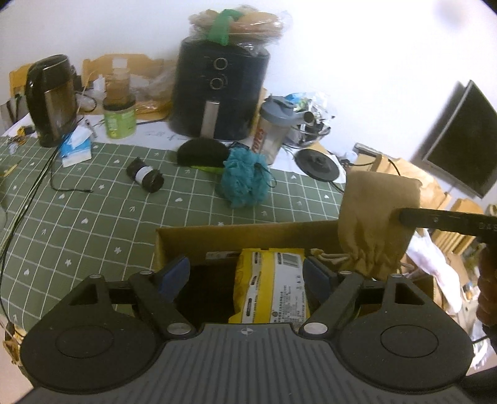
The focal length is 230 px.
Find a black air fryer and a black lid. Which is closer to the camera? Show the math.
Black air fryer: pixel (219, 96), depth ≈ 52.2 cm
Black lid: pixel (317, 160), depth ≈ 67.6 cm
Depths: 52.2 < 67.6
Closer to the camera: black air fryer
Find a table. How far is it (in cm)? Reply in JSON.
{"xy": [78, 224], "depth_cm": 36.8}
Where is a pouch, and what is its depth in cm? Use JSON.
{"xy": [376, 218], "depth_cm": 20.3}
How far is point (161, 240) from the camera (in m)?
0.245
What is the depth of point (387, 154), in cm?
102.6
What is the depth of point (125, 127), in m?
0.534
